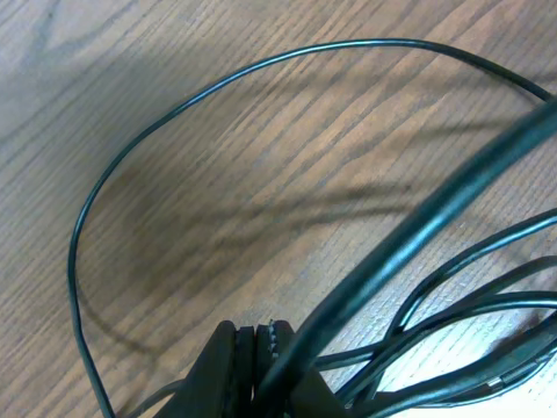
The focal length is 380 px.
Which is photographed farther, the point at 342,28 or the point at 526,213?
the point at 342,28

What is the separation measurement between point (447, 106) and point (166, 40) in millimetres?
189

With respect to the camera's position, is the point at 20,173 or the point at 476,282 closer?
the point at 476,282

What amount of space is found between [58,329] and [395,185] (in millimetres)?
226

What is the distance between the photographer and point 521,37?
23.2cm

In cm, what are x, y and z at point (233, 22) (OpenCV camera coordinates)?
(-3.1, -12.7, 25.4)

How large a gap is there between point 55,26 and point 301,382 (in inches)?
12.40

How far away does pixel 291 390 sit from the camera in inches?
2.46

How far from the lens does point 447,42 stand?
0.236 m

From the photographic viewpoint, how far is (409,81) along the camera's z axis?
23.4cm

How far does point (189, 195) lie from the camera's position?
23.6cm

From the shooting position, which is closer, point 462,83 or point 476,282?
point 476,282

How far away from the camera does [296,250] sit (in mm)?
223

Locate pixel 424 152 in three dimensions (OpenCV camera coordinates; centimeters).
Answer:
(8.5, -3.3, 22.6)

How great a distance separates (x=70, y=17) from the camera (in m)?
0.270

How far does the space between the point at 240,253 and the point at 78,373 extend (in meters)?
0.125

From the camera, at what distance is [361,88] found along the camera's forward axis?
23.6 cm
